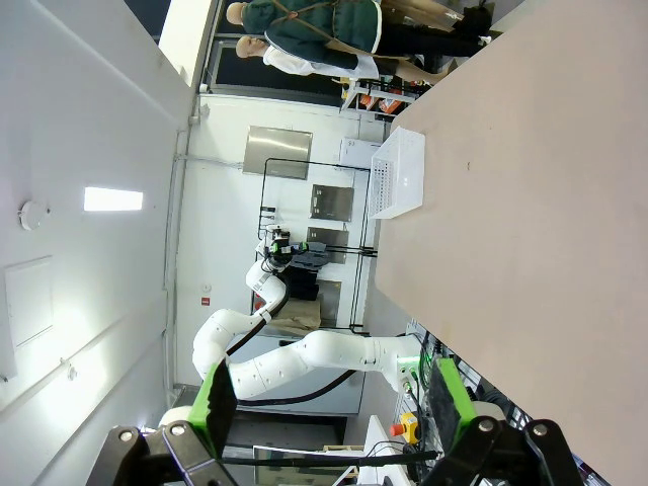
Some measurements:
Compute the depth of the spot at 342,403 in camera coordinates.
Around 409.7 centimetres

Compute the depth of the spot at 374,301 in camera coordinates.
Around 408.5 centimetres

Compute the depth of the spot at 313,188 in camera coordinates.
Around 422.3 centimetres

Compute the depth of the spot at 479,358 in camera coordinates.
Around 57.0 centimetres

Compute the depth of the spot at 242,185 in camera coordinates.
Around 414.7 centimetres

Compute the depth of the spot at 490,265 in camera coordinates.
Around 57.0 centimetres

